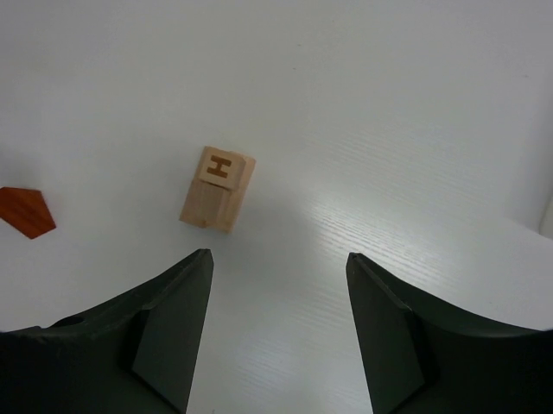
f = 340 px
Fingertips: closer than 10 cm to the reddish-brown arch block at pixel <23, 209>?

No.

